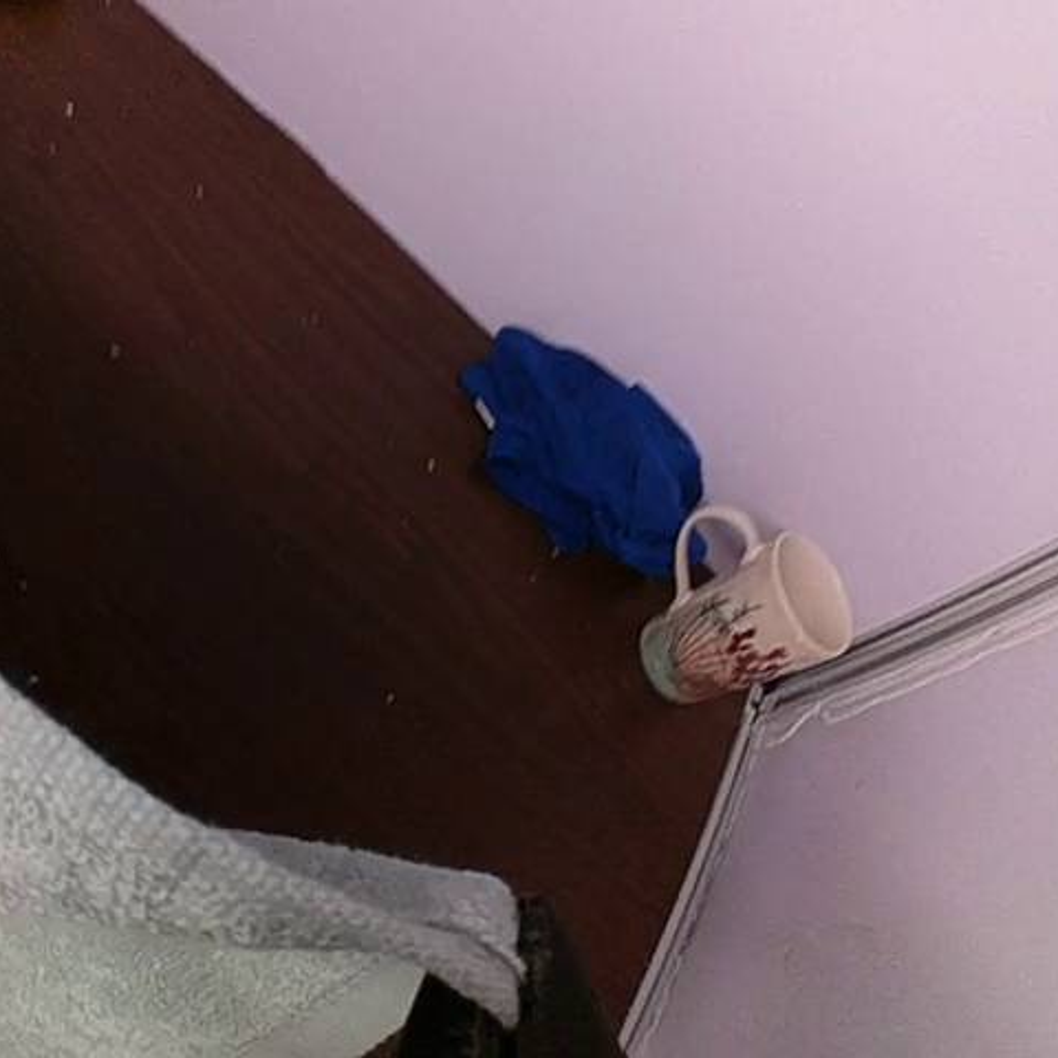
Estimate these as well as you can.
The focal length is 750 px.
Turned upside down by a half turn, would the image show the white patterned mug in its right half? no
Does the white patterned mug appear somewhere other than right of the photo's centre? no
